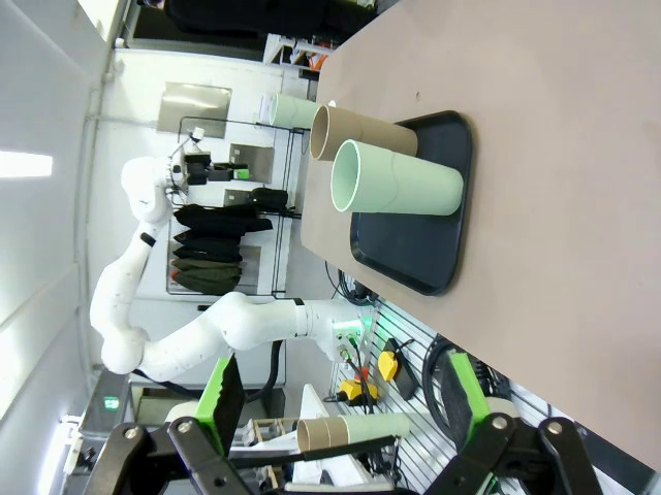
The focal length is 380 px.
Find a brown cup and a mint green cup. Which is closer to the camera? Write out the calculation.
Brown cup: pixel (336, 126), depth ≈ 50.8 cm
Mint green cup: pixel (375, 179), depth ≈ 41.0 cm
Compare the depths: 41.0 < 50.8
Closer to the camera: mint green cup
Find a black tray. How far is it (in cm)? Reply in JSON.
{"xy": [409, 248], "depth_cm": 59.3}
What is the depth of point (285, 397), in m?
4.388
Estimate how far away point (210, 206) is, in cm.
386.4
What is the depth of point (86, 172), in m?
3.325
